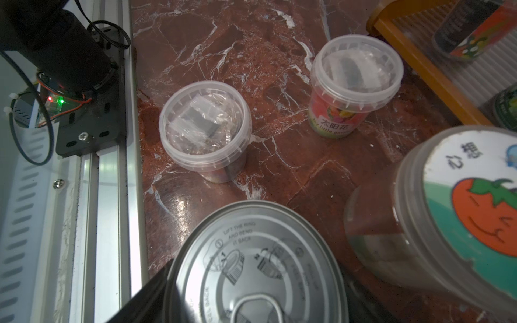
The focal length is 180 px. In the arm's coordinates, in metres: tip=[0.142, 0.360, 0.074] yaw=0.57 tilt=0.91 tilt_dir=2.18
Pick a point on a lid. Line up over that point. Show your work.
Lid: at (255, 269)
Where the gripper would land: (253, 266)
Error right in the picture ≈ 0.002 m
Error up in the picture ≈ 0.000 m
Picture right, in the arm's axes = (cos(yaw), sin(yaw)) = (cos(0.57), sin(0.57)) = (0.842, 0.540)
Picture up, in the arm's axes = (-sin(yaw), cos(yaw)) = (-0.540, 0.842)
Move = error right * picture right + error up * picture up = 0.002 * (0.842, 0.540) + 0.000 * (-0.540, 0.842) = (0.002, 0.001) m
New position = tip + move = (0.142, 0.360) + (0.002, 0.001) = (0.144, 0.361) m
Length of the move = sqrt(0.002^2 + 0.001^2) = 0.002 m
Lined up before the move (within 0.02 m)? 0.002 < 0.02, so yes
